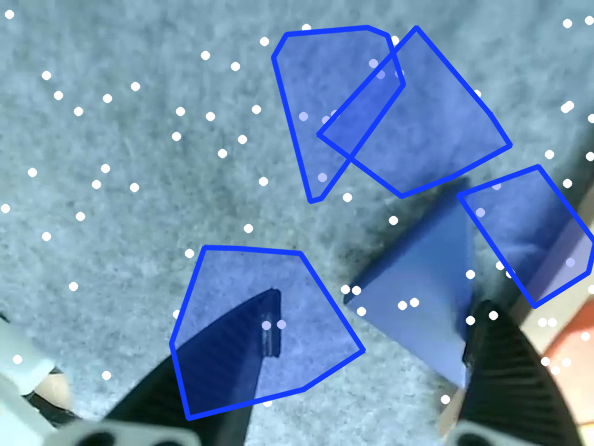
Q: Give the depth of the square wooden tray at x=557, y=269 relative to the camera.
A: 10.1 centimetres
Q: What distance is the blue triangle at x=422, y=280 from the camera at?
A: 10.8 centimetres
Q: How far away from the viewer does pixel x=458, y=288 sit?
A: 10.7 centimetres
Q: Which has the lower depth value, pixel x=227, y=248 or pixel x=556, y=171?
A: pixel x=556, y=171
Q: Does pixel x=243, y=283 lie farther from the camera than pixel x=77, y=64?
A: yep
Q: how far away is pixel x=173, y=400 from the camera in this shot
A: 8.2 centimetres
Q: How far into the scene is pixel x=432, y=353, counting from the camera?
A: 11.9 centimetres
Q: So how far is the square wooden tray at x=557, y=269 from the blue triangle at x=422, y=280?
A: 3.1 centimetres
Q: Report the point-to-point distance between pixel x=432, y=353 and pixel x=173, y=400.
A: 7.2 centimetres
